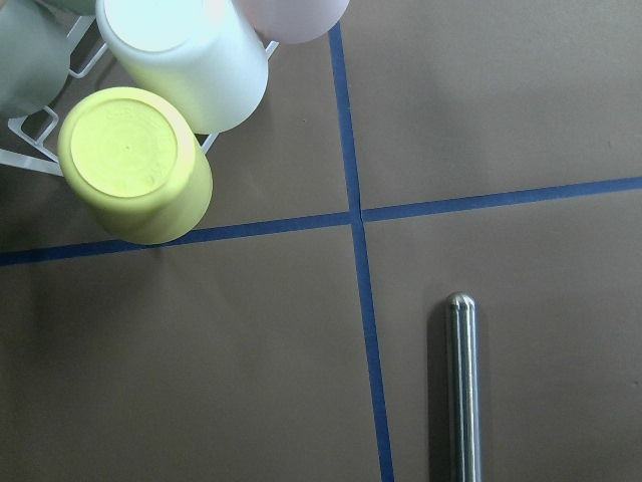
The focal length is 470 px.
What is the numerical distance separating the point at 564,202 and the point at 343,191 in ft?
0.57

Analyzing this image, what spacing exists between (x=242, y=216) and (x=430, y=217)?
147 mm

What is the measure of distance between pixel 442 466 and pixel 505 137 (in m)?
0.26

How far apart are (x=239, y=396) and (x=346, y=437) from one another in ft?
0.30

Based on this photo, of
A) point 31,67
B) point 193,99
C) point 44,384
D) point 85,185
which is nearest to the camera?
point 85,185

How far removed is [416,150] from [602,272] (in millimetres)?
176

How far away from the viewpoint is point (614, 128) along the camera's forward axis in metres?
0.37

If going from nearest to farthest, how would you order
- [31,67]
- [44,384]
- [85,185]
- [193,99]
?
[85,185] → [193,99] → [31,67] → [44,384]

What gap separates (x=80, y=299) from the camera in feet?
1.18

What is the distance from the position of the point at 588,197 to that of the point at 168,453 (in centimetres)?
38.6

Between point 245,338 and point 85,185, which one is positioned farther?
point 245,338

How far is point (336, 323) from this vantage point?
0.36 metres

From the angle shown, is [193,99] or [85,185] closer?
[85,185]

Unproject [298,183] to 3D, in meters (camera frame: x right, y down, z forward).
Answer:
(-0.018, -0.047, 0.362)

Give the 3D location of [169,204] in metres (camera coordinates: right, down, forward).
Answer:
(-0.070, -0.018, 0.213)

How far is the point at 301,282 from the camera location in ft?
1.19

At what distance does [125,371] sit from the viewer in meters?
0.36

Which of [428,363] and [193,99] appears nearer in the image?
[193,99]

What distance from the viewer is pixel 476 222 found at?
36.6 centimetres

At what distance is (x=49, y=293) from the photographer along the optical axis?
359mm

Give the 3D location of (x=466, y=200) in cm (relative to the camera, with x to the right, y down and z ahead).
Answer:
(11.4, -3.4, 36.6)

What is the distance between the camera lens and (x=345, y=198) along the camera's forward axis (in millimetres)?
363

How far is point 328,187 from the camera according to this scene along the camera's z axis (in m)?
0.36
